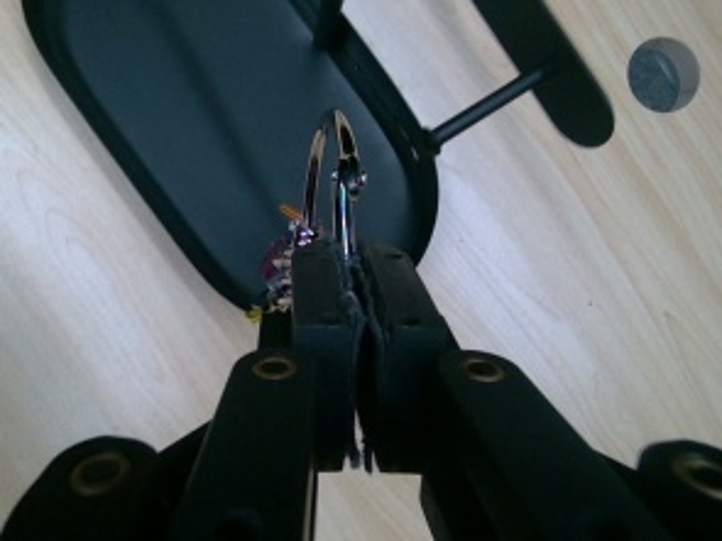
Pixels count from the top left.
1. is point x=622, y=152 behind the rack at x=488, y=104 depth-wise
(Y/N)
Y
